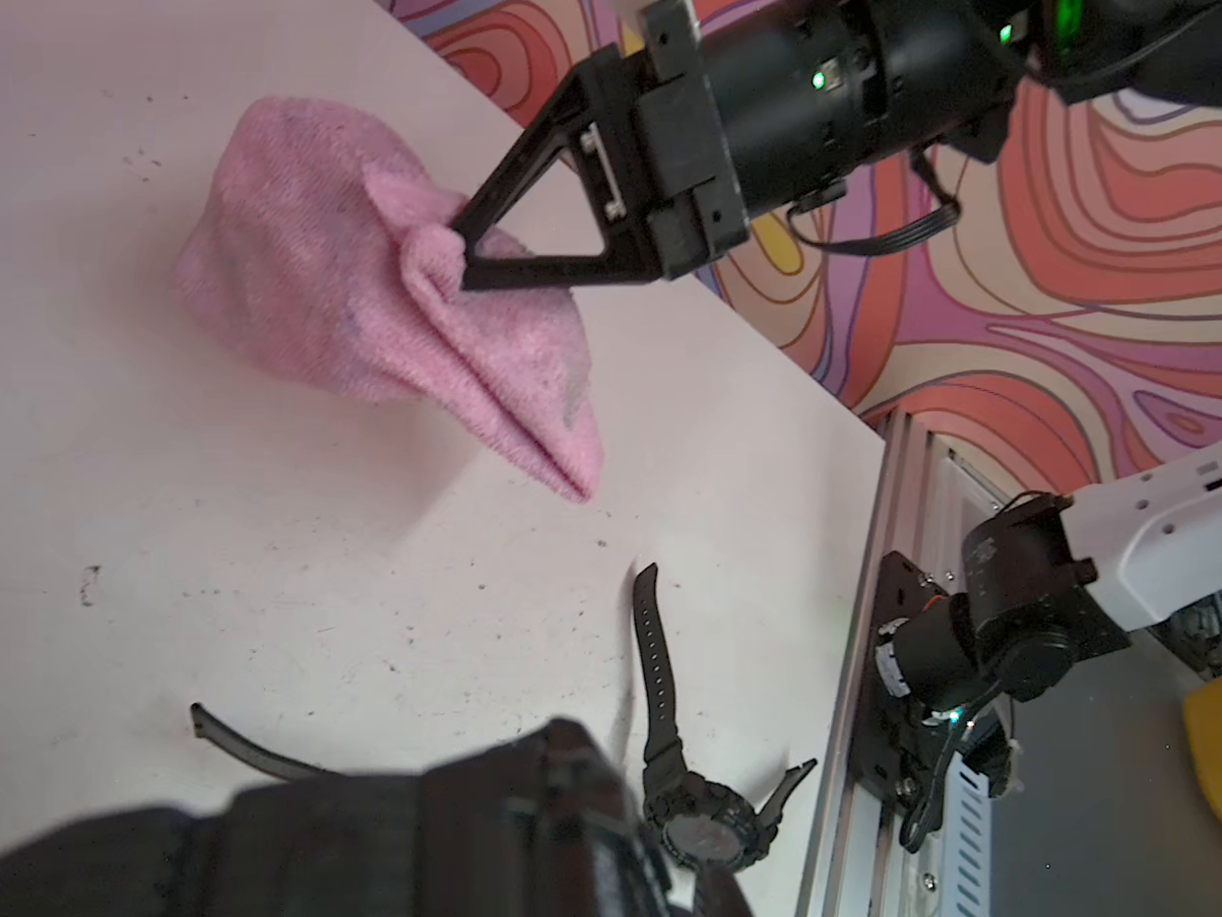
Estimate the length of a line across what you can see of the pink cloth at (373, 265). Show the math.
Actual size ≈ 16.0 cm
Edges: (209, 196), (590, 358)
Size in the image = √((590 − 209)² + (358 − 196)²) = 414 px
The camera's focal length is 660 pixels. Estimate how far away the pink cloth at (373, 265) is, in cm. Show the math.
Depth = focal length × actual size / size in the image = 660 × 16.0 / 414 = 25.5 cm
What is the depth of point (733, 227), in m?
0.214
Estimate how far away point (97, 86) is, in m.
0.388
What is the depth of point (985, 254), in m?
0.566
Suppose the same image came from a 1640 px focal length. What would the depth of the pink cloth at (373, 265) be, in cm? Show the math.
Depth = focal length × actual size / size in the image = 1640 × 16.0 / 414 = 63.4 cm
